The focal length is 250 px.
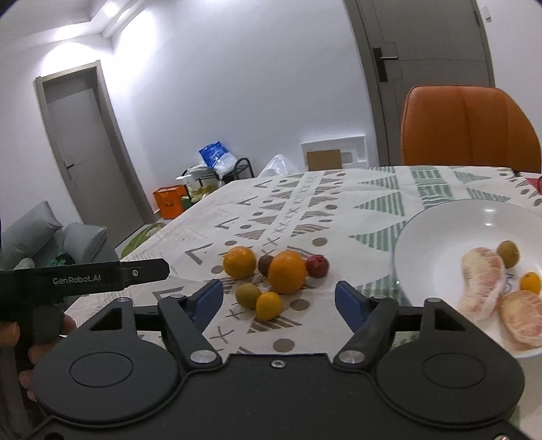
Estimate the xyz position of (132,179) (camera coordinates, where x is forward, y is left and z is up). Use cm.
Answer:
(243.1, 161.1, 48.4)

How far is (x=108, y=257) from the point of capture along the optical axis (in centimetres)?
138.7

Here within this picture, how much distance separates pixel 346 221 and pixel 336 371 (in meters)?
0.30

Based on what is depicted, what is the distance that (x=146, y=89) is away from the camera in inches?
79.50

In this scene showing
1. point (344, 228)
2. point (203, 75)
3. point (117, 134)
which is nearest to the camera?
point (344, 228)

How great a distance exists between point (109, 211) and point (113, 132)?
0.86 meters

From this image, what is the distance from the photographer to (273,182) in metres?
0.56

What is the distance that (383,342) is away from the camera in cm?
6.4

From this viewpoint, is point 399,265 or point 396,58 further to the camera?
point 396,58

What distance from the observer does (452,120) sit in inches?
21.98

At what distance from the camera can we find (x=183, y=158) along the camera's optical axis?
229.8 centimetres

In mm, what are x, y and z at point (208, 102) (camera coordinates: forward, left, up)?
(1891, 588, 1014)

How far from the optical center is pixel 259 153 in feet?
6.44

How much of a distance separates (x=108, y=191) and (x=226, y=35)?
1.96 m

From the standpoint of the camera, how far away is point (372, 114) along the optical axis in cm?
146.8

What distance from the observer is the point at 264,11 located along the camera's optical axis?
1.32 meters

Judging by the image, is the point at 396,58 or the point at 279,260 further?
the point at 396,58

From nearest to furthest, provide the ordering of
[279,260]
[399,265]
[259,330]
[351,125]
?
1. [399,265]
2. [259,330]
3. [279,260]
4. [351,125]

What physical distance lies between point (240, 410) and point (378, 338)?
4.4 centimetres

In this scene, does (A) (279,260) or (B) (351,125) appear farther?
(B) (351,125)

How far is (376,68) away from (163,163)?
2200mm

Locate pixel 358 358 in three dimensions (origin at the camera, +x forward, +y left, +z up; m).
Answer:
(0.055, -0.020, -0.034)

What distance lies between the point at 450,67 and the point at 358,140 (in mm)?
841
